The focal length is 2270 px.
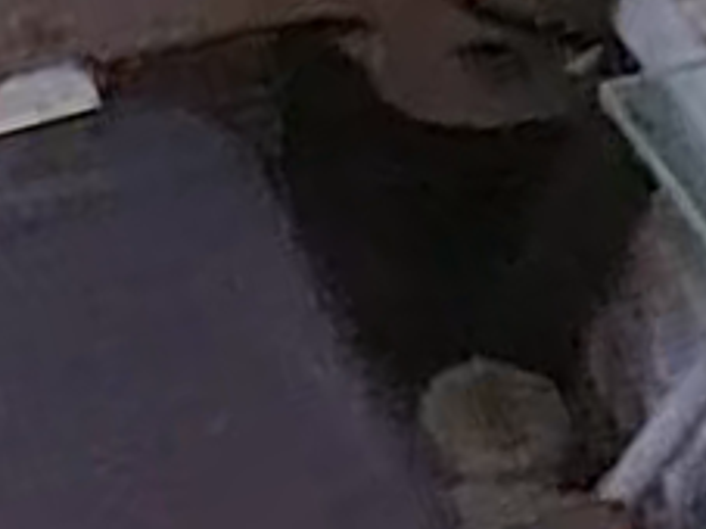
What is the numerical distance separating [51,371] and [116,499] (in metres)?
0.058

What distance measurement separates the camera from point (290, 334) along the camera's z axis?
2.597 feet

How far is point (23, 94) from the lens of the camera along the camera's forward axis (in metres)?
0.915

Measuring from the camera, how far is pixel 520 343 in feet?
5.575

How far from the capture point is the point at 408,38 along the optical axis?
1.634 metres

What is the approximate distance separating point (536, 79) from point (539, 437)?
258mm

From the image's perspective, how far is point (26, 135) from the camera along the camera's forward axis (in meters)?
0.907

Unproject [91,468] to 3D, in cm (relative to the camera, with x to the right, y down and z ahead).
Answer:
(-8.7, 6.8, 76.9)

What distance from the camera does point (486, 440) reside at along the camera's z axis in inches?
61.43

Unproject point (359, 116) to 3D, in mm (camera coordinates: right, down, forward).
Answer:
(5, -111, 1702)

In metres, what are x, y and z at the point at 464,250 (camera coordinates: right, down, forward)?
(0.084, -0.010, 1.698)

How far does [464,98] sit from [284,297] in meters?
0.867

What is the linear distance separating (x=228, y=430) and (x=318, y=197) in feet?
3.120

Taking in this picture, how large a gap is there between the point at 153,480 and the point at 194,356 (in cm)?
5.0

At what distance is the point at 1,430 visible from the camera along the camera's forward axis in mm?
780

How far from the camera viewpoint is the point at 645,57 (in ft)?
3.329

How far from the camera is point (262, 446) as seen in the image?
0.768 meters

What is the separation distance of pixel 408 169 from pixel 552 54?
15.8 centimetres
